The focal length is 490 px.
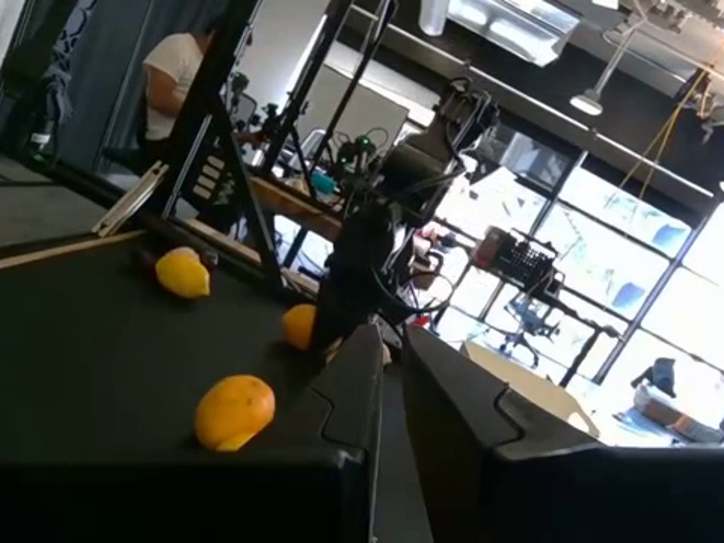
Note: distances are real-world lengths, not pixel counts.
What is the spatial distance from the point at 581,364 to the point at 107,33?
409.9cm

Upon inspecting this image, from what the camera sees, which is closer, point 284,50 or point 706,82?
point 284,50

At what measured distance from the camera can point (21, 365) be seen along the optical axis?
362mm

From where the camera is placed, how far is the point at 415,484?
0.479m

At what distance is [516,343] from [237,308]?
324.4 cm

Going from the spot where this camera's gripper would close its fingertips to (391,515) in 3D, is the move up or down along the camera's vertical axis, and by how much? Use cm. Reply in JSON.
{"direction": "down", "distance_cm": 19.1}

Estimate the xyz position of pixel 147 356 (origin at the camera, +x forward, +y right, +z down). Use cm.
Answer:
(45.5, -20.1, 8.0)

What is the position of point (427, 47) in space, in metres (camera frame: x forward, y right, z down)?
(3.188, 0.426, -1.461)

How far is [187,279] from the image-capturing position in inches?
23.73

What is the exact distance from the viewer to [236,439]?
1.163 ft

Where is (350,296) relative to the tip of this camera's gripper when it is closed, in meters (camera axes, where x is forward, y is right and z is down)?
(0.425, -0.022, 0.009)

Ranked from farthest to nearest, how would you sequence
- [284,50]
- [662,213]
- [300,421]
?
1. [662,213]
2. [284,50]
3. [300,421]

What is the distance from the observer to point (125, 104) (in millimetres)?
3308

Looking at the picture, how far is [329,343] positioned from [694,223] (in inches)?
155.94

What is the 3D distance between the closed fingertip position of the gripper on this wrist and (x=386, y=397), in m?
0.550

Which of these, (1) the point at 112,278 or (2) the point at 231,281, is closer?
(1) the point at 112,278

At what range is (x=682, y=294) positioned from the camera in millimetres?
3720

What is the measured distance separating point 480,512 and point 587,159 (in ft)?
12.827

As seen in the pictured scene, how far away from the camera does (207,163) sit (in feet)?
2.582

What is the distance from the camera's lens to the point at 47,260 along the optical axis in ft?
1.728

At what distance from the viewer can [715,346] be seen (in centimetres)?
378.5

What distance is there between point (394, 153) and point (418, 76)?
294.3 cm

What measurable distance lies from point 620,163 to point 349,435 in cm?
402.0

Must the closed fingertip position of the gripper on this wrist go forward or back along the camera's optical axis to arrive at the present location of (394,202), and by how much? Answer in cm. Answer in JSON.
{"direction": "forward", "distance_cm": 39.4}

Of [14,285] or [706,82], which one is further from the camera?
[706,82]

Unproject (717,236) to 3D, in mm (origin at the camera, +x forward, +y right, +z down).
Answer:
(3665, 2657, -265)

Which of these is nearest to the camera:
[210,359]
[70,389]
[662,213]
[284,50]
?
[70,389]
